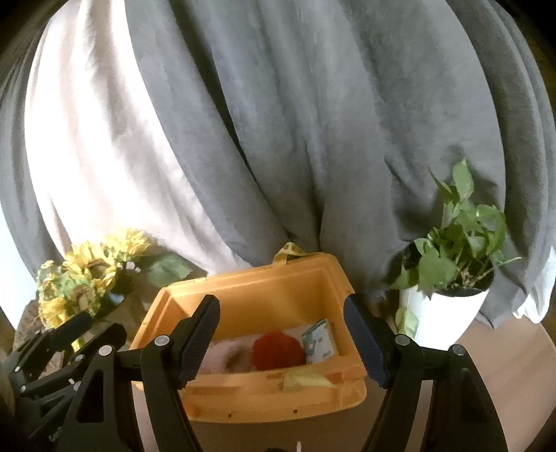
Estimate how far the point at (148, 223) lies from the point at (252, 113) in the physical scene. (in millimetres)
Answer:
About 251 millimetres apart.
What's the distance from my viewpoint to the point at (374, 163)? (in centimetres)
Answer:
About 23.6 centimetres from the camera.
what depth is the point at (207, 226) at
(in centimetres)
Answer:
The depth is 40.5 centimetres.
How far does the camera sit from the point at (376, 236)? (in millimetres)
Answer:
About 299 millimetres from the camera.
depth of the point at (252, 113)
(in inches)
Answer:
About 9.5 inches from the camera.
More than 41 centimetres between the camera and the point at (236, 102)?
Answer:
No
